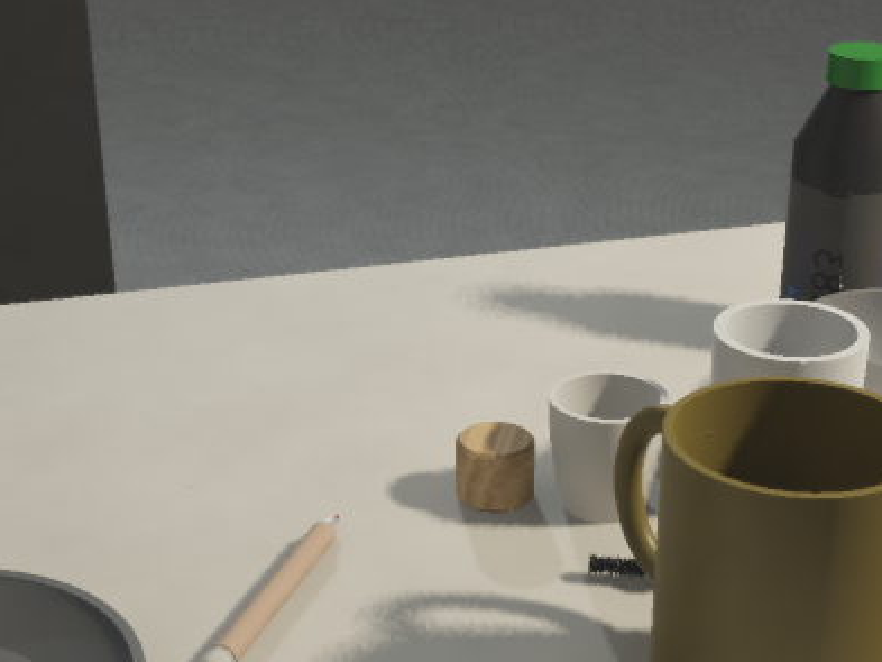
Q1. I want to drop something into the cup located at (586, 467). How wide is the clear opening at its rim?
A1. About 0.040 m.

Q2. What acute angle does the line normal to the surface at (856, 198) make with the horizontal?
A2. About 1 degree.

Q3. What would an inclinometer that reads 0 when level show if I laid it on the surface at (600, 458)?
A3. About 85 degrees.

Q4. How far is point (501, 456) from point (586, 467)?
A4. About 0.034 m.

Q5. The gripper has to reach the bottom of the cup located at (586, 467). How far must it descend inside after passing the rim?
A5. About 0.041 m.

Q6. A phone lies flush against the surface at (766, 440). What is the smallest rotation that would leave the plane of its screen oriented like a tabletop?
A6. About 90 degrees.

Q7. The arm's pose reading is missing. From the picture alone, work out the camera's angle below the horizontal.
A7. About 24 degrees.

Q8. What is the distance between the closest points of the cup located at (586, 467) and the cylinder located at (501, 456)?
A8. About 0.006 m.

